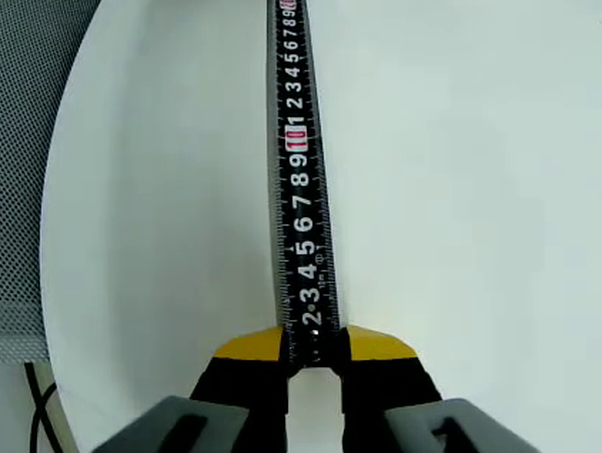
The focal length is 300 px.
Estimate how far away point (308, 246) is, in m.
0.12
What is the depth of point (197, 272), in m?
0.13
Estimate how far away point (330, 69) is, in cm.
16.3
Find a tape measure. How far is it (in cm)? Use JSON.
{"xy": [304, 255], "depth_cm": 12.4}
